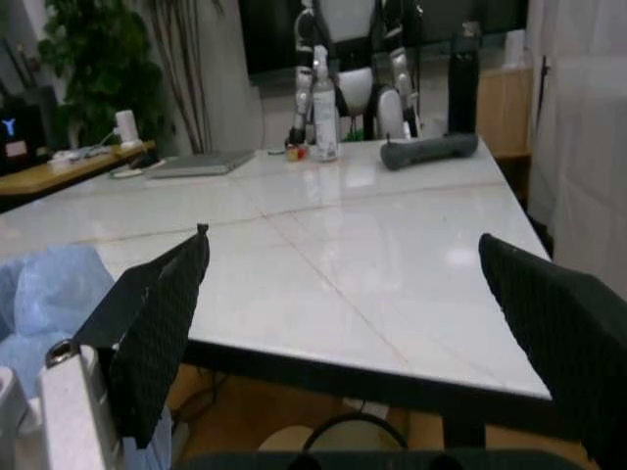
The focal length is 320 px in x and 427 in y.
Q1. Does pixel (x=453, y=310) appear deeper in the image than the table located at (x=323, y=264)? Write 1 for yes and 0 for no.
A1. 0

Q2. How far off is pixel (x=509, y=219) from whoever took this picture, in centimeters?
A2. About 46.1 centimeters.

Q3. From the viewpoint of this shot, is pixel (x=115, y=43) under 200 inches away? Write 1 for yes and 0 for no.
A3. 1

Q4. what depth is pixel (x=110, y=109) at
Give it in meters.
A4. 2.553 meters or so.

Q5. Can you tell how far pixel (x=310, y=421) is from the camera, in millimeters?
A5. Maybe 1234 millimeters.

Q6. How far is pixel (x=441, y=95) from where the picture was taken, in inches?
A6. That's 90.1 inches.

